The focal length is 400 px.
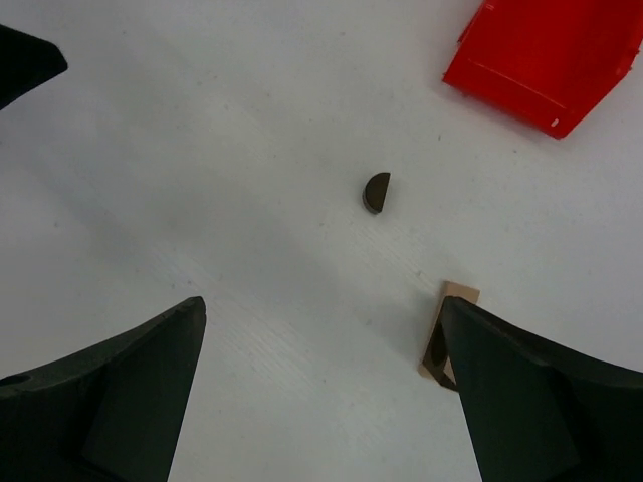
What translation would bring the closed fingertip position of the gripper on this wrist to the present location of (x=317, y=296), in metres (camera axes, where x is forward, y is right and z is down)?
(0.217, -0.009, 0.028)

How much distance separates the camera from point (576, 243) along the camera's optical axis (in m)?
0.370

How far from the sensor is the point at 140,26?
1.186 feet

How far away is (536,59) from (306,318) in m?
0.322

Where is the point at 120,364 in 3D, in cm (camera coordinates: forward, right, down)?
(8.6, -4.6, 2.6)

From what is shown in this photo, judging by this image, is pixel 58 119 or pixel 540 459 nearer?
pixel 540 459

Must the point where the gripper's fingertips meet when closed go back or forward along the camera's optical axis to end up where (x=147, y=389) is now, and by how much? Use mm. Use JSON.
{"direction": "back", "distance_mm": 51}

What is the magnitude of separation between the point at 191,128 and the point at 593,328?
42.1 centimetres

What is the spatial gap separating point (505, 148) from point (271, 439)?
1.144ft

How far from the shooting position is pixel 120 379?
0.086 m

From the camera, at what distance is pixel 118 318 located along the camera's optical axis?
362mm

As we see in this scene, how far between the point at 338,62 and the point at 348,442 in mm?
353

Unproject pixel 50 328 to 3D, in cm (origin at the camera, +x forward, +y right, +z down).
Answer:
(36.1, -25.8, 7.5)

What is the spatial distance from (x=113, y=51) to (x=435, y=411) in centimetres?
44.9

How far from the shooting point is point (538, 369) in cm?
8.0

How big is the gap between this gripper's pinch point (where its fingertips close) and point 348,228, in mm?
220

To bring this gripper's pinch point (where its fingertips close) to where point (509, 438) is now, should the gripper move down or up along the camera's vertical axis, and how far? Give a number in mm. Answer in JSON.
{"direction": "down", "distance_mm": 28}

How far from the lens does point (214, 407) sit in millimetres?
364

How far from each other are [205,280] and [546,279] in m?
0.318

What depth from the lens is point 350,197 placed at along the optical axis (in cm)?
36.6

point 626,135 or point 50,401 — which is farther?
point 626,135

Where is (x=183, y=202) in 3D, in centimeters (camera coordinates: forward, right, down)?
(36.3, -13.5, -4.1)

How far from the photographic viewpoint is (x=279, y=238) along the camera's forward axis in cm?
36.5

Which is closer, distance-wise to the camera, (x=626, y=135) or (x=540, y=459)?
(x=540, y=459)

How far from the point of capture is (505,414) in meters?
0.095
